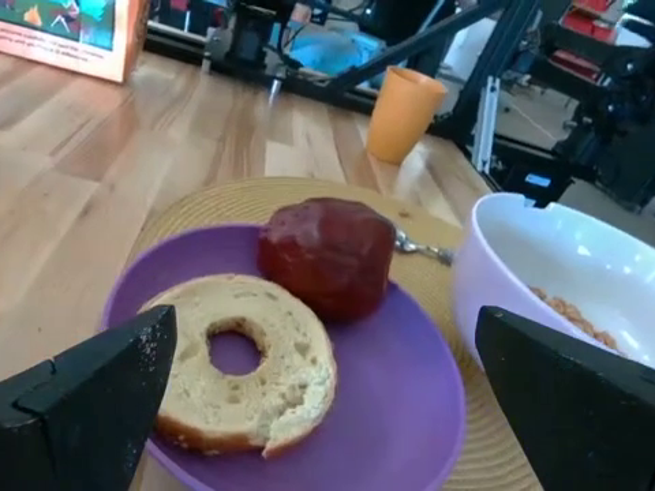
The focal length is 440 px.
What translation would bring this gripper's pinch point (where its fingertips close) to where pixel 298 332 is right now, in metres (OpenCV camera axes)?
(-0.018, 0.027, 0.131)

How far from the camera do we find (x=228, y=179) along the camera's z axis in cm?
40.8

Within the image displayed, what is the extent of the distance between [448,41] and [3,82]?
2.013ft

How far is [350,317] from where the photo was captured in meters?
0.269

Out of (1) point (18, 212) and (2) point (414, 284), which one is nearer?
(1) point (18, 212)

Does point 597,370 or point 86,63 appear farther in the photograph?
point 86,63

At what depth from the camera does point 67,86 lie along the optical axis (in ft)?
1.485

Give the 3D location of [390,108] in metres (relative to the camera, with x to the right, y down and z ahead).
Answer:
(0.075, -0.165, 0.542)

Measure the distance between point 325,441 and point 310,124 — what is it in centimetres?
46.7

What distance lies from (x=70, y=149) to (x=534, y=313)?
1.202 feet

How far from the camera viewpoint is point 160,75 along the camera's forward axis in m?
0.570

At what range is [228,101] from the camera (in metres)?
0.572

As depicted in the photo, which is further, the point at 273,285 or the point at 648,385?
the point at 273,285

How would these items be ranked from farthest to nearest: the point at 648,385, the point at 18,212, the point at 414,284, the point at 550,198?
the point at 550,198
the point at 414,284
the point at 18,212
the point at 648,385

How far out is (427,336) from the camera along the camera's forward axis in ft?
0.938

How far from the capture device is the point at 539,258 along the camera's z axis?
357 millimetres

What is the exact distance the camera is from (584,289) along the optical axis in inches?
13.87

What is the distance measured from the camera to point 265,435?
189 millimetres

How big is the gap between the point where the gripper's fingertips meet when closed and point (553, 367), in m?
0.048

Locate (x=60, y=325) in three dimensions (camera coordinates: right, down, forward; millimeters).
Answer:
(-142, 42, 223)

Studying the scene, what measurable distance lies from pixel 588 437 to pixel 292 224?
0.207 metres

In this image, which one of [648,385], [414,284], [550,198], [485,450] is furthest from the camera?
[550,198]

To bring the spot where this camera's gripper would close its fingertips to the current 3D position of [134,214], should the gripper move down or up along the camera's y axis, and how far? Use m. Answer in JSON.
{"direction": "up", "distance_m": 0.043}

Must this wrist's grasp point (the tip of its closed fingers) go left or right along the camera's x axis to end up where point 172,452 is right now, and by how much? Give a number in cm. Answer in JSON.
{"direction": "left", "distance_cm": 6.7}

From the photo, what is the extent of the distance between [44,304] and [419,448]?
0.211 m

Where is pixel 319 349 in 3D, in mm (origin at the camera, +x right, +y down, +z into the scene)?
(-4, 55, 233)

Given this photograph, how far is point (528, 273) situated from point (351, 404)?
0.644 feet
